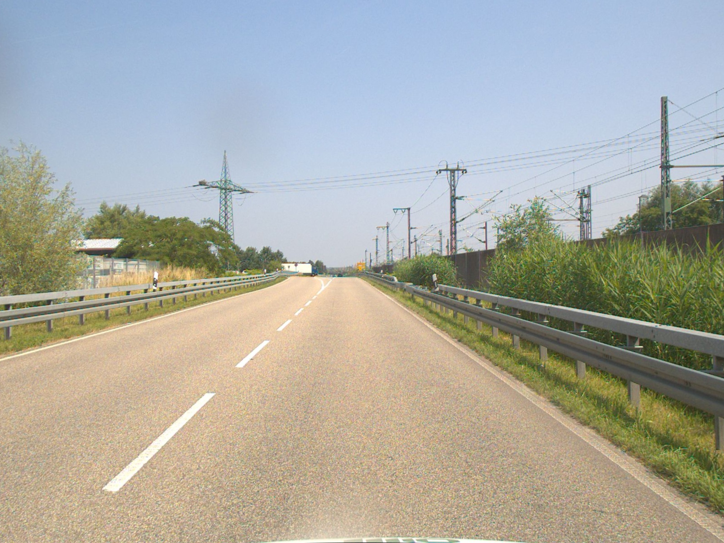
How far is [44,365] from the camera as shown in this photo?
1107 cm

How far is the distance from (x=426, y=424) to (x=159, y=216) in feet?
143

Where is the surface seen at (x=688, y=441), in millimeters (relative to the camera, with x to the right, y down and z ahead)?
(2761, 1376, 6196)

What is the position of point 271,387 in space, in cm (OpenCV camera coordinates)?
(-116, 142, 940)

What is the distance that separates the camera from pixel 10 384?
9.36 m

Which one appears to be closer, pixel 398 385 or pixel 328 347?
pixel 398 385

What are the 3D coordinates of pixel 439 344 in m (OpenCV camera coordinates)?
(1.57, 1.40, 14.82)

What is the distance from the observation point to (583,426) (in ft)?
23.6

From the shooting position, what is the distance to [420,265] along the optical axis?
159 ft

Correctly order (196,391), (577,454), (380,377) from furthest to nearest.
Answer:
(380,377), (196,391), (577,454)

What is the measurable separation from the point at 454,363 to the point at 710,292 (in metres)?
3.94

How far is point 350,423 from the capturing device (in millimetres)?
7230

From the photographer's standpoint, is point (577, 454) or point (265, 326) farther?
point (265, 326)

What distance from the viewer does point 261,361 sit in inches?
466

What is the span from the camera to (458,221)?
67.7m

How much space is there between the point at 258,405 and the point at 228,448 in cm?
188

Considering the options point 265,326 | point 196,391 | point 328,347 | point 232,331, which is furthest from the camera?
point 265,326

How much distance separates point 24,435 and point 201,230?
39.4 m

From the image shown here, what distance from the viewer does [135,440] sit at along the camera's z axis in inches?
255

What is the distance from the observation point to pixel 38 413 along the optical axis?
24.7ft

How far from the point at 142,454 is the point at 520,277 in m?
15.1

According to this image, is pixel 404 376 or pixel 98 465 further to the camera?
pixel 404 376

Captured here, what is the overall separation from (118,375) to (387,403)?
4.13 metres
